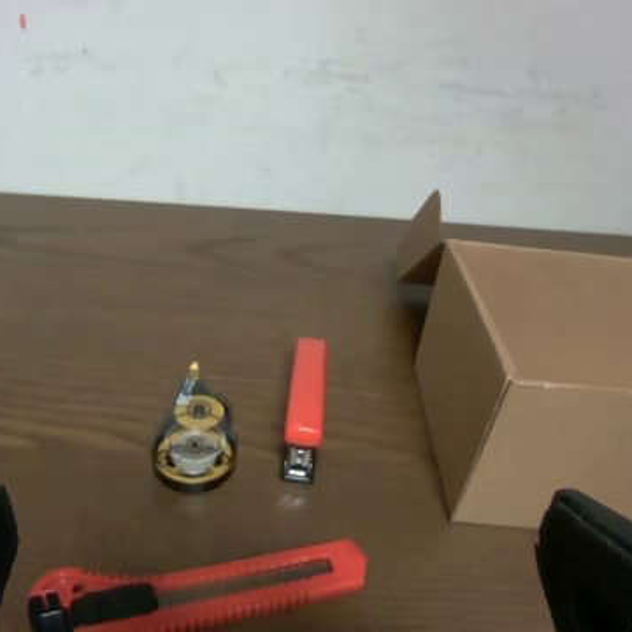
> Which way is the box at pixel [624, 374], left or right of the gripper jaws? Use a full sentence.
Relative to the end effector, the box falls on the right.
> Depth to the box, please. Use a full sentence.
The camera sees the box at a depth of 39.8 centimeters.
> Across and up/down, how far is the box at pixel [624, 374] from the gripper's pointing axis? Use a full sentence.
The sideways and vertical offset from the gripper's axis to the box at pixel [624, 374] is 24.5 centimeters to the right and 13.9 centimeters down.
